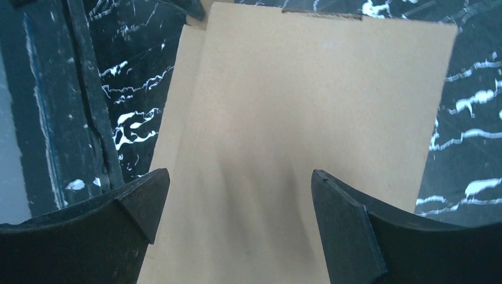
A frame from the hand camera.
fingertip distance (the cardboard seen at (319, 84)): 94 mm.
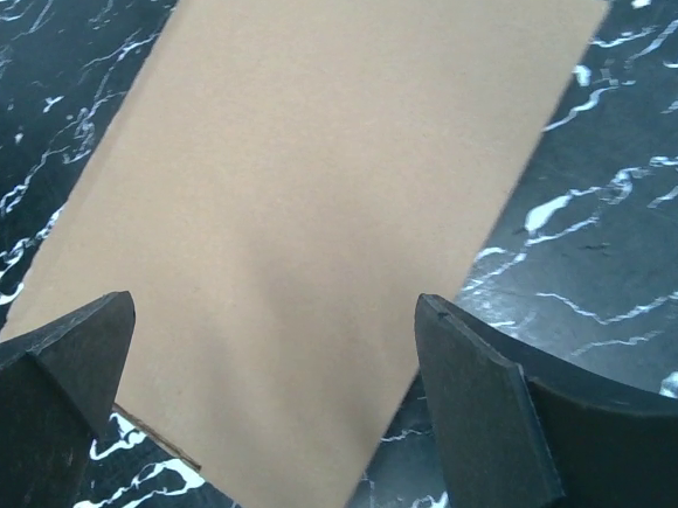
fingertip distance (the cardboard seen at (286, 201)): 88 mm.
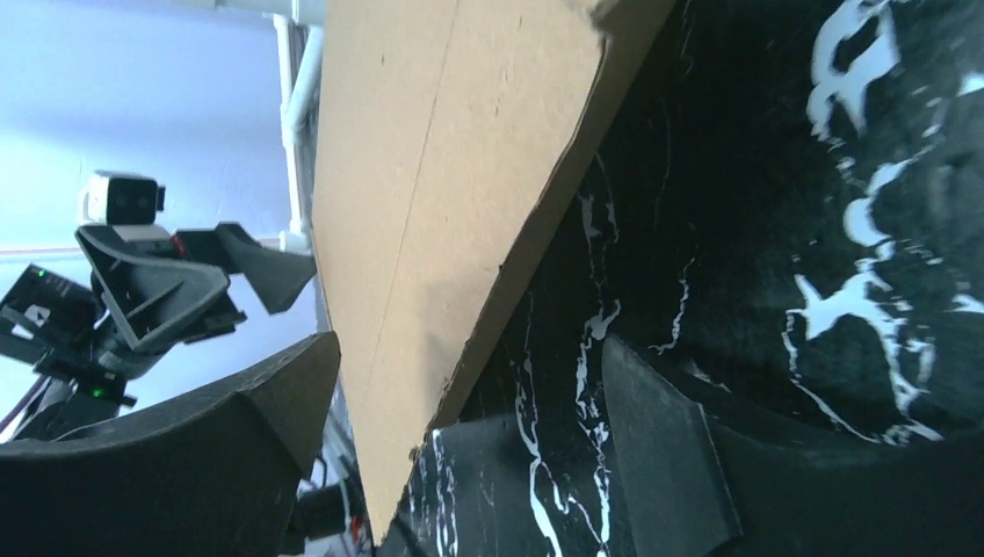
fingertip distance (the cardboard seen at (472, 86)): 72 mm.
